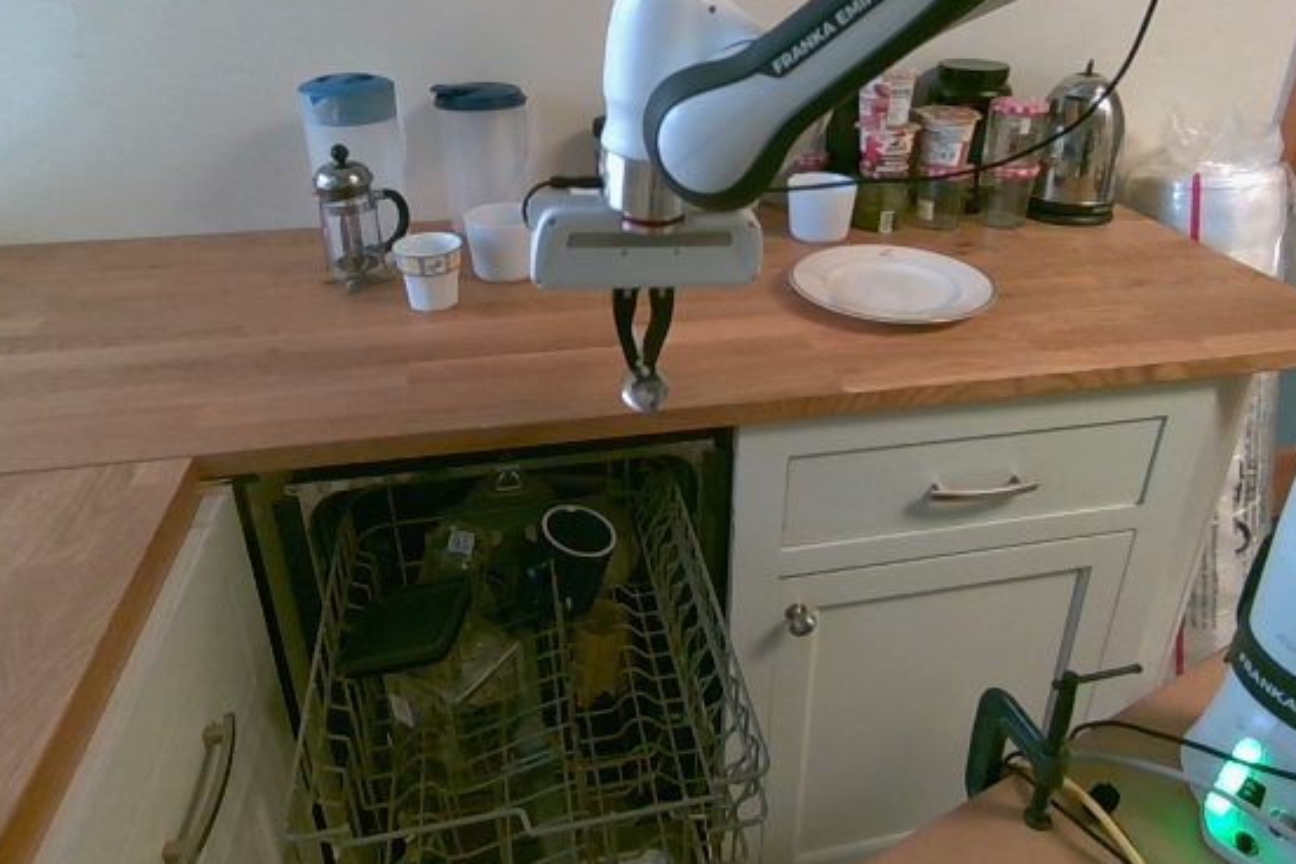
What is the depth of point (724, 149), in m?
0.611
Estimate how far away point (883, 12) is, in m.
0.555
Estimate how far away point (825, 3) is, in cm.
56.5
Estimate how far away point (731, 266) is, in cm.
82.7
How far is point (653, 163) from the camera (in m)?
0.641
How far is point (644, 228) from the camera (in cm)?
80.0
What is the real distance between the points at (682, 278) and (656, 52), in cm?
20.8
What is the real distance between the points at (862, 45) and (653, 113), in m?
0.143
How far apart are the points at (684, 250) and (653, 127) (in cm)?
19.7
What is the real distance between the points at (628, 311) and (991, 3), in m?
0.403
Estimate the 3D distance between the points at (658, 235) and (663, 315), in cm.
8.3
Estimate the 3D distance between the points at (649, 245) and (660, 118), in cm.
19.5
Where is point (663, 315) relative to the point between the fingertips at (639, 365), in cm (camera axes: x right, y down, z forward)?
2.2, -4.6, -3.7
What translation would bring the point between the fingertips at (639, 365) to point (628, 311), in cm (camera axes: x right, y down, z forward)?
-1.0, -5.0, -4.5
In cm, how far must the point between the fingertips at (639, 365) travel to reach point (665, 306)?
7.3
